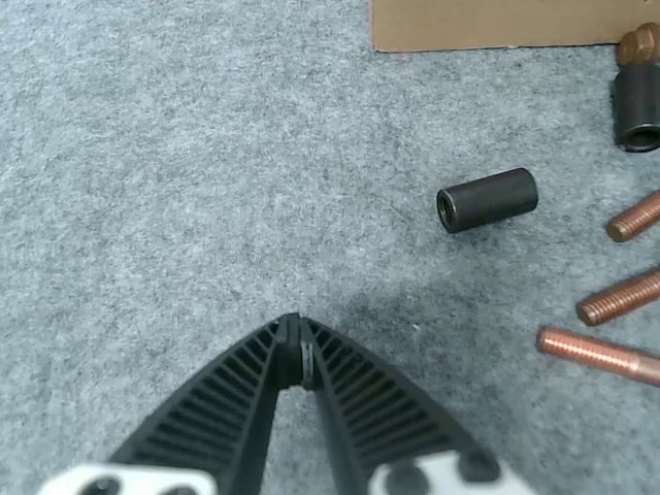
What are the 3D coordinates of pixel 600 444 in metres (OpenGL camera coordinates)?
(0.089, -0.064, -0.152)

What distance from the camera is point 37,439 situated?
6.49 inches

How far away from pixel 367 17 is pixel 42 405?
0.755 ft

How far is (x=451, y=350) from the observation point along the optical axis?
16.8cm

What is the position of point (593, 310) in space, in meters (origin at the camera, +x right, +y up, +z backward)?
(0.093, -0.022, -0.163)

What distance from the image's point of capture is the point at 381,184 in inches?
7.84

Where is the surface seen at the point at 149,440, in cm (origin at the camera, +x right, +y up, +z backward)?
(-3.1, -3.3, -8.1)

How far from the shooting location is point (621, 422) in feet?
0.505

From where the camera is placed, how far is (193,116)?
0.734ft

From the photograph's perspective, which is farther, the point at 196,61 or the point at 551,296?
the point at 196,61

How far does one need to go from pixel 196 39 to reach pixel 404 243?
0.159 metres

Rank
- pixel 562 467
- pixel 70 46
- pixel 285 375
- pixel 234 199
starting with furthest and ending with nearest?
pixel 70 46 → pixel 234 199 → pixel 562 467 → pixel 285 375

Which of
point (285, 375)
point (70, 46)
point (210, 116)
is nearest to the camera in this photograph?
point (285, 375)

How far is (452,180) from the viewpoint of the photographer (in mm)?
197

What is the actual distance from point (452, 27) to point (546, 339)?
14.4cm

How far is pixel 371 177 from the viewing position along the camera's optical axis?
201mm

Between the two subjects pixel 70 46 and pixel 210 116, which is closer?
pixel 210 116

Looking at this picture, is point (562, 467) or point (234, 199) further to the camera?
point (234, 199)

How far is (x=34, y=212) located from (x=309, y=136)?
0.126 meters

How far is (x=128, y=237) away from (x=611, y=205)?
7.79 inches

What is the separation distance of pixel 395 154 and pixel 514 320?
0.085 meters

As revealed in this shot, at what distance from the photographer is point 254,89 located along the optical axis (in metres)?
0.228

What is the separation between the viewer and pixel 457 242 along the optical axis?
0.185 m
